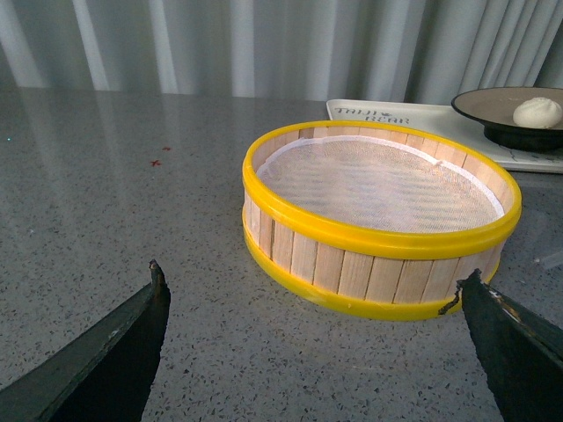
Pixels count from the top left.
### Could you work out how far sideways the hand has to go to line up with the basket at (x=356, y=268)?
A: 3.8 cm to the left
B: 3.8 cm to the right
B: 3.8 cm to the right

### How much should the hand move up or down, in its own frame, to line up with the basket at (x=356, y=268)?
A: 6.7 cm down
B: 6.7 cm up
A: 6.7 cm down

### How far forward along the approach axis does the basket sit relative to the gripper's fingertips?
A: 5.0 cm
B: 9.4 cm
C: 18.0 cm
B: 9.4 cm

